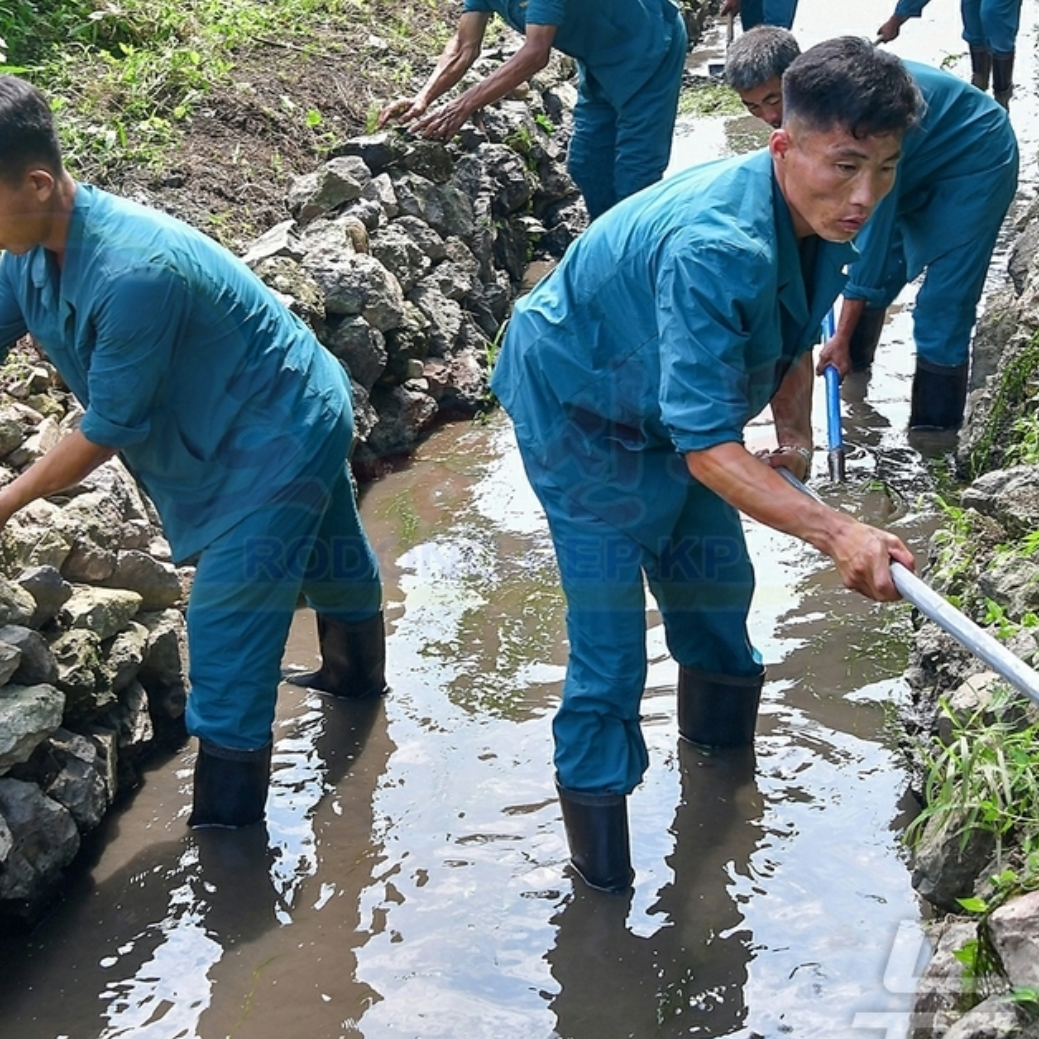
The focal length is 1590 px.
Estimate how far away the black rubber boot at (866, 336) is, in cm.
578.1
